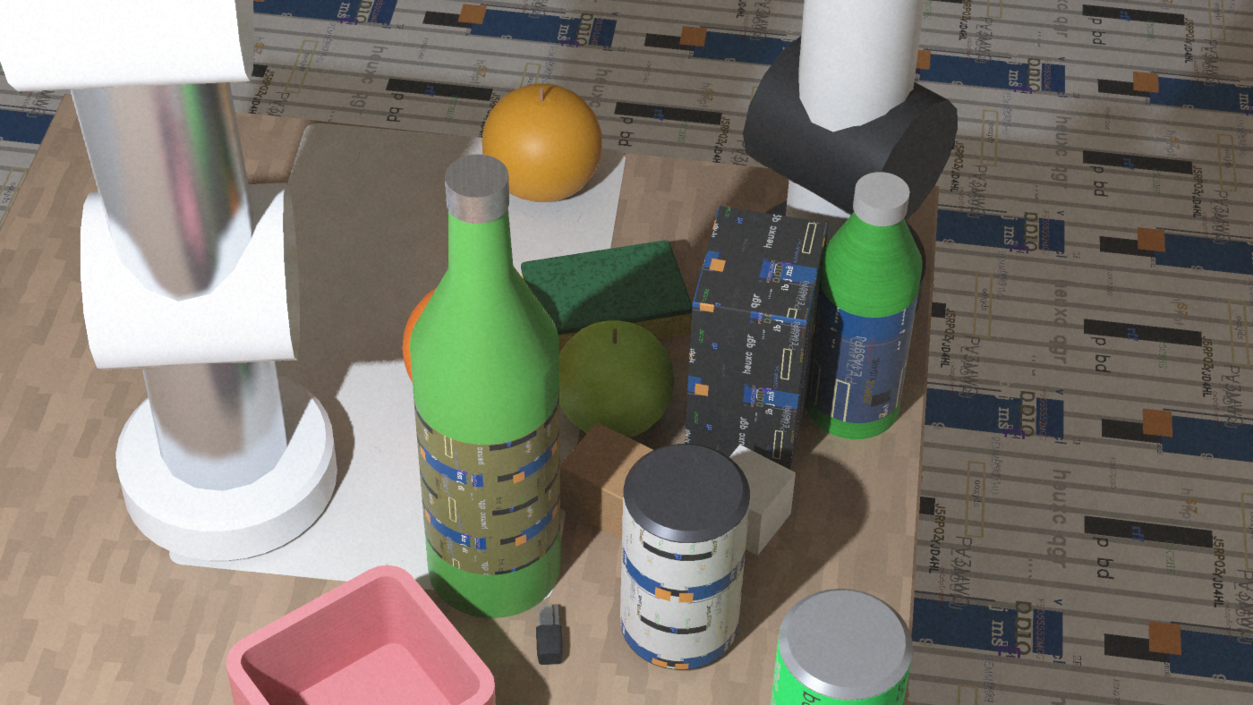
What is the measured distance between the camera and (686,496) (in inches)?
44.78

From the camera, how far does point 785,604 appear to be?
1.24 meters

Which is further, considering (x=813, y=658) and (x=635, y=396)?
(x=635, y=396)

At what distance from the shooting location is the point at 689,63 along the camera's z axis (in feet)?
8.90

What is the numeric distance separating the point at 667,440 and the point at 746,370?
0.316ft

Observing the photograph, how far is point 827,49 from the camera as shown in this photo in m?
1.23

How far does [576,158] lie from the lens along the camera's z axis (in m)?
1.42

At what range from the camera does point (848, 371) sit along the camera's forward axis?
128.4cm

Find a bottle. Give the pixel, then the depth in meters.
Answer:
(487, 411), 1.103 meters

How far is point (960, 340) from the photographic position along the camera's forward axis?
240.2 centimetres

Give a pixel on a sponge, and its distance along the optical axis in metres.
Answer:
(613, 289), 1.372 metres

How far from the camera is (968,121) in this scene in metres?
2.65

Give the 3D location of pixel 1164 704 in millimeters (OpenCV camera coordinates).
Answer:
(510, 334, 2085)

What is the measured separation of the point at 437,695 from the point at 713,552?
180mm

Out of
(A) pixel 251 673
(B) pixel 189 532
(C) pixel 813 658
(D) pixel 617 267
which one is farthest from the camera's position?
(D) pixel 617 267

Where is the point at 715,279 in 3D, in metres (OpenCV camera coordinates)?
(0.050, -0.041, 1.230)

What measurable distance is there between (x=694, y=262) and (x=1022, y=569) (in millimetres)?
885

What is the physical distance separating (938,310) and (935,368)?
0.09m

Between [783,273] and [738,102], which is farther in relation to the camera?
[738,102]
